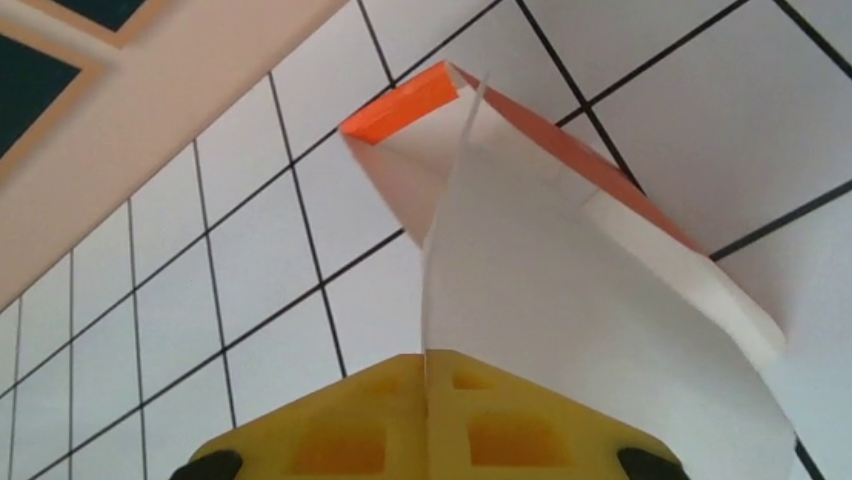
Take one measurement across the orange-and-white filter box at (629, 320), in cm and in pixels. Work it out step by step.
Actual size ≈ 19.0 cm
Endpoints: (352, 152), (783, 414)
Apparent size = √((783 − 352)² + (414 − 152)²) = 504 px
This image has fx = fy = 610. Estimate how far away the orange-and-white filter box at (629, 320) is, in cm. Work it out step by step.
Depth = focal length × actual size / apparent size = 610 × 19.0 / 504 = 23.0 cm
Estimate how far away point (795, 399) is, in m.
0.231
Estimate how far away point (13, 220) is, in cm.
55.7
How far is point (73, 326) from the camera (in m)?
0.564
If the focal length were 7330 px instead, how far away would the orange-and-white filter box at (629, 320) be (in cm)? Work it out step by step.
Depth = focal length × actual size / apparent size = 7330 × 19.0 / 504 = 276.3 cm
